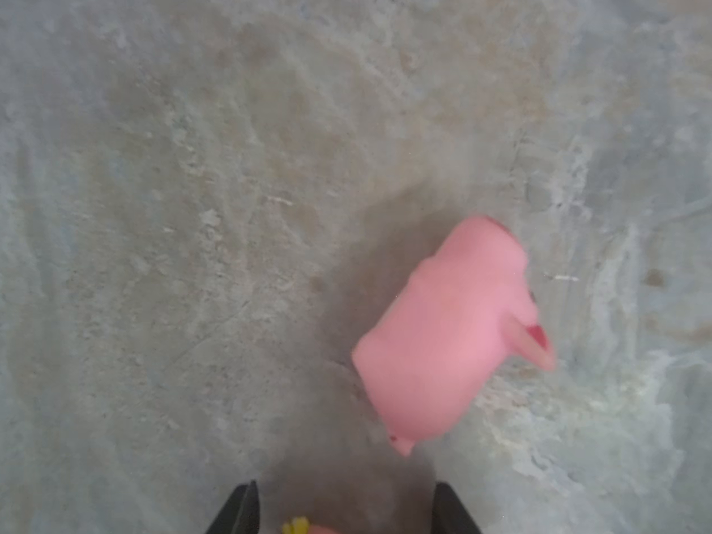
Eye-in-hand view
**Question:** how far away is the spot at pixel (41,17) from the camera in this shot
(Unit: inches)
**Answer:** 4.6 inches.

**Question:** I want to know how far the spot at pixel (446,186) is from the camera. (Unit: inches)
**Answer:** 4.2 inches.

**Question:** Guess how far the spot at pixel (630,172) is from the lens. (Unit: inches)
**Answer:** 4.1 inches.

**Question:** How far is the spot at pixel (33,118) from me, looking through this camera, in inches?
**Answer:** 4.5 inches.

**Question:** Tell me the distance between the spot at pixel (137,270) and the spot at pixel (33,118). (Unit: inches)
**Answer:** 2.2 inches.

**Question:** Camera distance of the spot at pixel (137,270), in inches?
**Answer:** 4.2 inches.

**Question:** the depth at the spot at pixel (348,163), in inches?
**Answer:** 4.2 inches.

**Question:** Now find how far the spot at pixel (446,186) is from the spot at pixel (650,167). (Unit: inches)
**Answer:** 2.1 inches.

